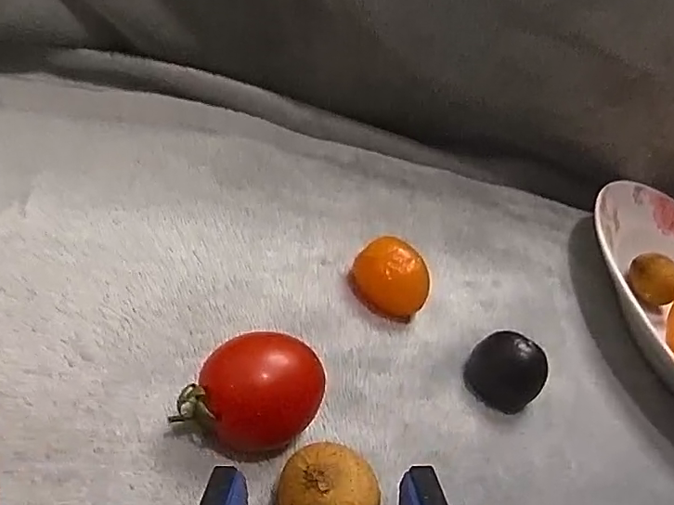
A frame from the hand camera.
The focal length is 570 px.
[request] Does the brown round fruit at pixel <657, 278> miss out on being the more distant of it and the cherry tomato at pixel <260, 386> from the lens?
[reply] no
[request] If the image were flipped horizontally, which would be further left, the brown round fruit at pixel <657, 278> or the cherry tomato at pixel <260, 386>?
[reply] the brown round fruit
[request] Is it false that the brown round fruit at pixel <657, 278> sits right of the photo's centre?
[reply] no
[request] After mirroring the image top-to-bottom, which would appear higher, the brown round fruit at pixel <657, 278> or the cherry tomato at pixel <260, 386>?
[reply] the cherry tomato
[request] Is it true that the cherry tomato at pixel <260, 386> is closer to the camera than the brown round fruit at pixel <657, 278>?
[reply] yes
